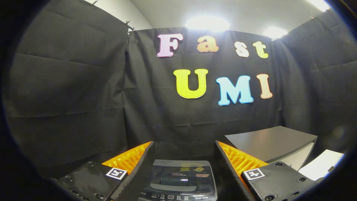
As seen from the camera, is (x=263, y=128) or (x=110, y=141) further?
(x=263, y=128)

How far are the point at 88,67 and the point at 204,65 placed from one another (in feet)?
3.314

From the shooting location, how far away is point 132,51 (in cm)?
105.4

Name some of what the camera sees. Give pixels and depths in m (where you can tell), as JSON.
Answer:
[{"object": "washer", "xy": [179, 188]}, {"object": "grey cabinet", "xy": [274, 143], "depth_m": 0.329}]

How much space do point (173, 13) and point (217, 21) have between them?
1077 mm

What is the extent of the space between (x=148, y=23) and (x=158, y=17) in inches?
11.95

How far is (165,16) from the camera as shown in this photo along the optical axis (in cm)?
209.7

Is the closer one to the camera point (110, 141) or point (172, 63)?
point (110, 141)

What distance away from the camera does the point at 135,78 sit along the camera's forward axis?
1008 millimetres

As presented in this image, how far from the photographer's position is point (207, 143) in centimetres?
102.3

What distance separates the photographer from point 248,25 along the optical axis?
217.2cm

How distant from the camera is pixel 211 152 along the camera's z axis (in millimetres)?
1014

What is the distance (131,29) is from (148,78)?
85.6cm

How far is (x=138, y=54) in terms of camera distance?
1.064 metres

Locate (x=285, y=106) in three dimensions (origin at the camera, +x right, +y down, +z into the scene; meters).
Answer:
(1.147, 0.096, 0.947)

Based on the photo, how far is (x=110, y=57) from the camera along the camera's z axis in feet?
2.860

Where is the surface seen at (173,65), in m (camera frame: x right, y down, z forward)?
(-0.049, -0.375, 1.113)
